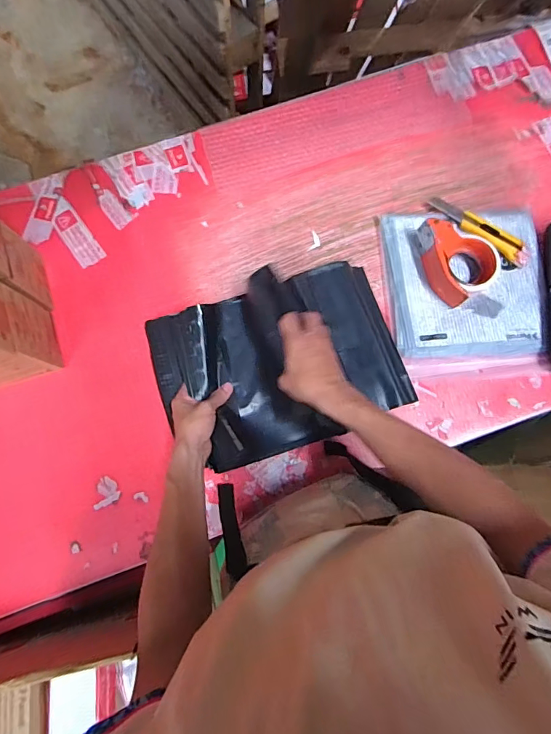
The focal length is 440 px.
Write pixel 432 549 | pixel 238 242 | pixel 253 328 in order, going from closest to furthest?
pixel 432 549, pixel 253 328, pixel 238 242

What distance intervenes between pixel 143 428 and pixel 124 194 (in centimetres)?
42.6

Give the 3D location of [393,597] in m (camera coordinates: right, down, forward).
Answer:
(0.081, 0.158, 0.300)

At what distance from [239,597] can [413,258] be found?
614 millimetres

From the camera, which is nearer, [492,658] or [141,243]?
[492,658]

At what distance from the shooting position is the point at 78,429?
0.727m

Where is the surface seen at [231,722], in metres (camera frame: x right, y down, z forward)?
(-0.026, 0.212, 0.262)

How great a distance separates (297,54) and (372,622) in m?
1.363

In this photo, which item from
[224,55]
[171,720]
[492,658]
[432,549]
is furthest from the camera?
[224,55]

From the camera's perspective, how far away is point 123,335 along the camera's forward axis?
0.743 m

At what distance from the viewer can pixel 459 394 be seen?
0.733 m

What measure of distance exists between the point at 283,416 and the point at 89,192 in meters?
0.539

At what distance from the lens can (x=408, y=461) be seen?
0.457 metres

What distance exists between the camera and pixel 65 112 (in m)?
1.837

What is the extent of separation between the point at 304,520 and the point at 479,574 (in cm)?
22.8

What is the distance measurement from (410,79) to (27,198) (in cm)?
75.8

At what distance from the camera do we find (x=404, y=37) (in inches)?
48.78

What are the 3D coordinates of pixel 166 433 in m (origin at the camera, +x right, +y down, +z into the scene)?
(-0.174, 0.106, 0.702)

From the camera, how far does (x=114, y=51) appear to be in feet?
6.173

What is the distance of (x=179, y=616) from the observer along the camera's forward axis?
46.4 cm

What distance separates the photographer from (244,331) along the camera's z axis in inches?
28.16

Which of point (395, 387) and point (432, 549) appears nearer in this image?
point (432, 549)

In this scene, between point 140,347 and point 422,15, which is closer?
point 140,347
